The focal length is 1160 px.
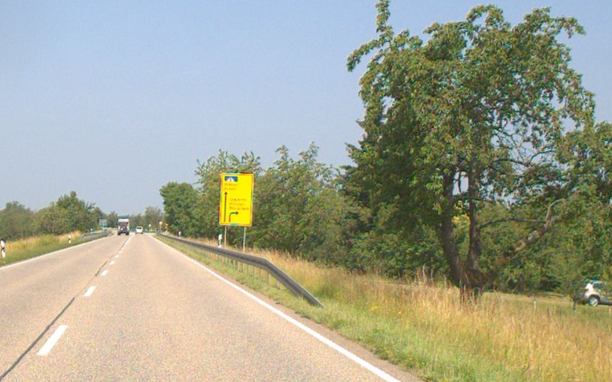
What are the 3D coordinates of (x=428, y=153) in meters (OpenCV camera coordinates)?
(2.64, -0.78, 25.82)

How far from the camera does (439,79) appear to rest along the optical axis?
26.4m

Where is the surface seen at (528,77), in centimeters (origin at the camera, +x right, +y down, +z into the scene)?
(466, -228, 2526)

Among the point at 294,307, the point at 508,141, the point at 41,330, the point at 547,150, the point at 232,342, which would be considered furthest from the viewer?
the point at 547,150

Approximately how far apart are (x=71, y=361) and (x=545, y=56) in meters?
15.7

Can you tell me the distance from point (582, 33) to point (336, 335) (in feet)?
35.5

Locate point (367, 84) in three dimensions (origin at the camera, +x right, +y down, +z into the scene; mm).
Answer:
(1365, -2262, 26384)

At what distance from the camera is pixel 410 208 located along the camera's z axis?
29.5 m

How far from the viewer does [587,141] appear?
98.8ft

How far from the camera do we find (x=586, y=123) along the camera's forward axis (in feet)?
86.0

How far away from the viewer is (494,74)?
25788 mm

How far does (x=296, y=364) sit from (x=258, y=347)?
1.82m

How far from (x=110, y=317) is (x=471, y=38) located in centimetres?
1153

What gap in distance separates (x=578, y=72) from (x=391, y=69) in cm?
403

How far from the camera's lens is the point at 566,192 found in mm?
32091

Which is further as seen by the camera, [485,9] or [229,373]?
[485,9]

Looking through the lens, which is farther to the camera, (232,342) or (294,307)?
(294,307)

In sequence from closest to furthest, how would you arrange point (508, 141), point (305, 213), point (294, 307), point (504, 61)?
point (294, 307)
point (504, 61)
point (508, 141)
point (305, 213)

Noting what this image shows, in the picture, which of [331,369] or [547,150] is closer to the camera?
[331,369]

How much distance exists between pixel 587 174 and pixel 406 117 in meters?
5.48

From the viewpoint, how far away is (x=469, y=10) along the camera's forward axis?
88.3ft

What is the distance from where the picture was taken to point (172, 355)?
13.8 meters

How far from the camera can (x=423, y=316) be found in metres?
20.2
